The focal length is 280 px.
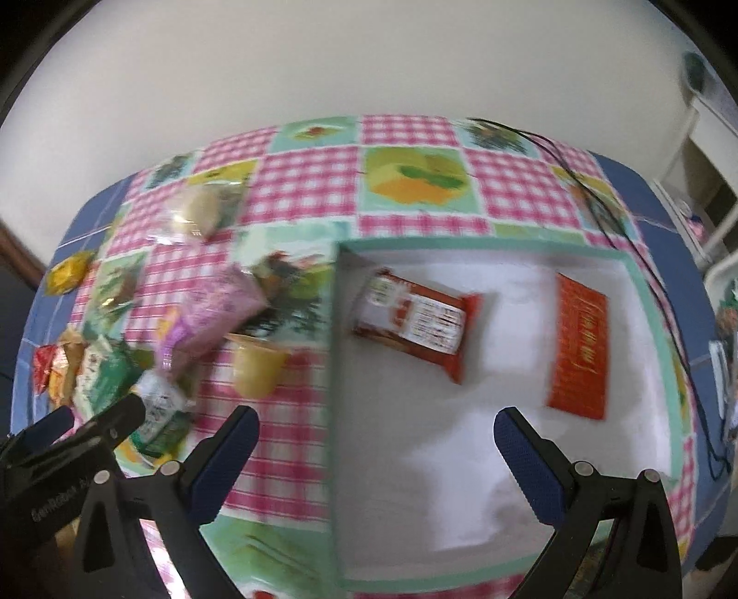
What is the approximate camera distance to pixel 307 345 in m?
0.202

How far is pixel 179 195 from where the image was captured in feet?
0.721

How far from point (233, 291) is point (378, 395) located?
12.5cm

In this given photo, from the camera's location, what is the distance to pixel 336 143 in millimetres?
299

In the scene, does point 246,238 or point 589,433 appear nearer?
point 589,433

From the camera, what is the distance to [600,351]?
0.572 feet

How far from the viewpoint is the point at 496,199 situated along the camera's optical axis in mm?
253

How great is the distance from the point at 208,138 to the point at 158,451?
453 millimetres

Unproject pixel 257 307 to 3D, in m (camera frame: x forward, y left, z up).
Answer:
(0.188, 0.082, 0.012)

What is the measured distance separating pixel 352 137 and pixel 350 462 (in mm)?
353

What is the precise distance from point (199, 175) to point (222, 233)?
0.483ft

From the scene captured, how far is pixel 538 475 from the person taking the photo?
2.65 inches

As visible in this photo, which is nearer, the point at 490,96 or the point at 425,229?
the point at 425,229

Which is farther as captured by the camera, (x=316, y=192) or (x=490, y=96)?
(x=490, y=96)

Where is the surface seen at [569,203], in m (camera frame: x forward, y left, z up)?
(0.254, -0.230, 0.142)

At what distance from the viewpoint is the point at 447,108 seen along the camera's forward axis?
31.8 cm

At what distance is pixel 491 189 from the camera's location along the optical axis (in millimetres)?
258

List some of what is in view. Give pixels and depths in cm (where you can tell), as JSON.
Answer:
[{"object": "white label", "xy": [415, 322], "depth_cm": 17.6}, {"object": "flat orange packet", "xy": [578, 349], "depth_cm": 17.6}, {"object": "black cable", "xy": [595, 194]}]
